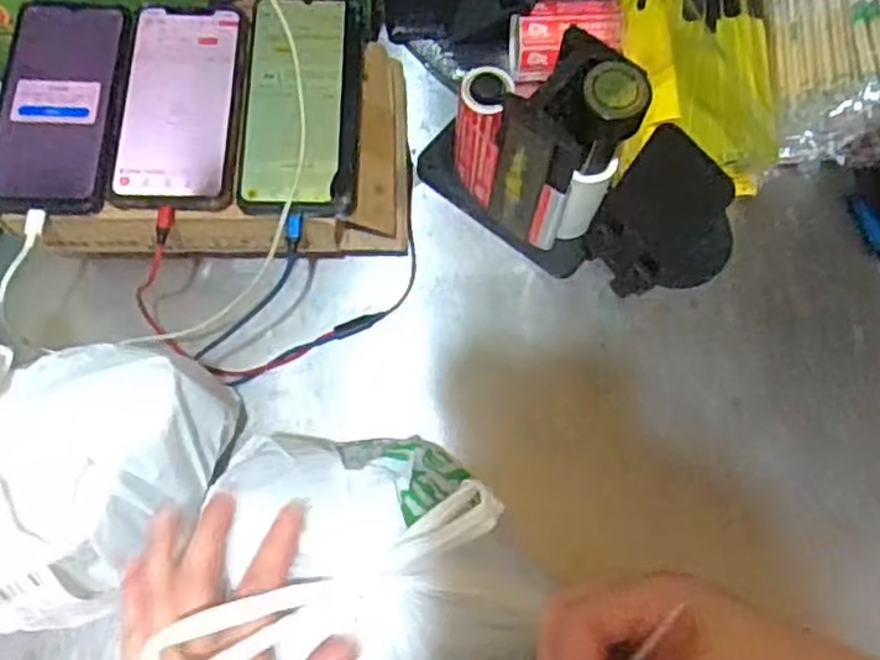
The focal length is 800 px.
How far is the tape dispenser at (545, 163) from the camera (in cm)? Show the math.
Opposite edges: (597, 38), (491, 231)
Actual size across the view ≈ 15.8 cm
Apparent size = √((597 − 491)² + (231 − 38)²) = 220 px
Depth = focal length × actual size / apparent size = 800 × 15.8 / 220 = 57.5 cm
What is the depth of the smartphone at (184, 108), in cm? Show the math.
Opposite edges: (201, 10), (174, 208)
Actual size across the view ≈ 13.6 cm
Apparent size = √((201 − 174)² + (208 − 10)²) = 200 px
Depth = focal length × actual size / apparent size = 800 × 13.6 / 200 = 54.4 cm
